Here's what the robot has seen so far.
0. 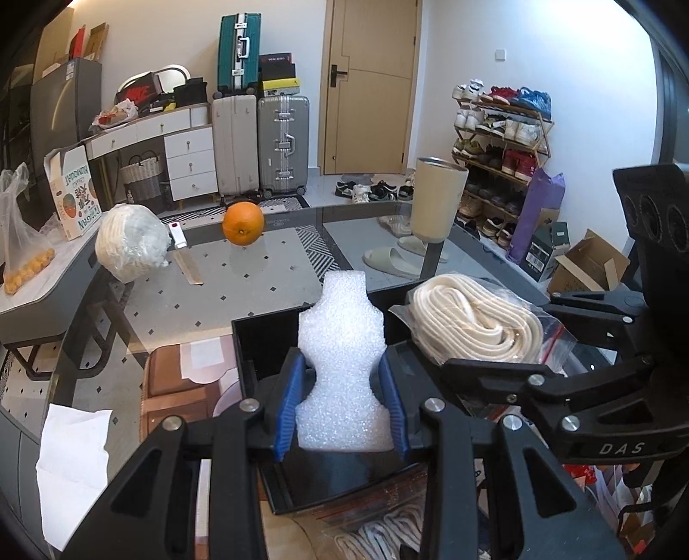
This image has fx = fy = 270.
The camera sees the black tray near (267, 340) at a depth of 176 mm.
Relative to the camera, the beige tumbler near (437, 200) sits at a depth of 369 mm.
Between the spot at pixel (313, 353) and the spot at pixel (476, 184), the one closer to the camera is the spot at pixel (313, 353).
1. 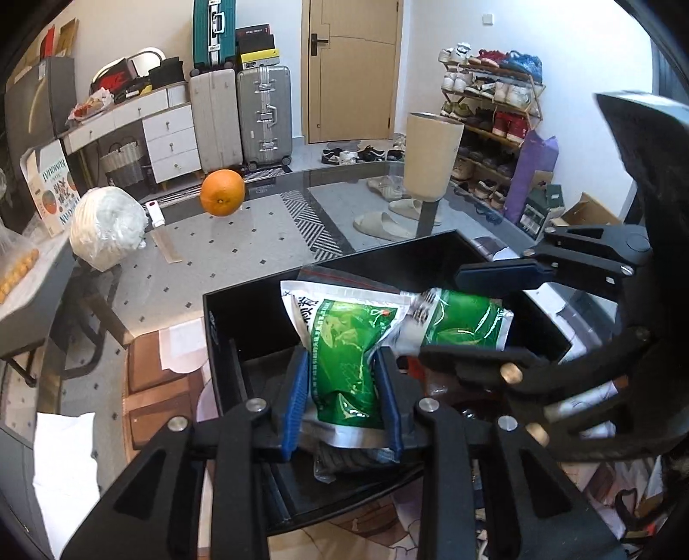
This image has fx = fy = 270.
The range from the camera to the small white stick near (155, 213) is 330 mm.
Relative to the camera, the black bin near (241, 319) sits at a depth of 145 mm.
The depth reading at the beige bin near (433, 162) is 328 mm.
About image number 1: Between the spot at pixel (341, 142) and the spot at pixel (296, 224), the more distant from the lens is the spot at pixel (341, 142).
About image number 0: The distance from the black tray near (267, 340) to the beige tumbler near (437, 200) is 322 mm.
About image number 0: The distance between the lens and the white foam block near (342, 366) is 108 mm.
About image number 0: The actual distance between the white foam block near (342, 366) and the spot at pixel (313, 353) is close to 14 mm.
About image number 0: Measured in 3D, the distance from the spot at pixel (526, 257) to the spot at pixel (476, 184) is 627 mm.
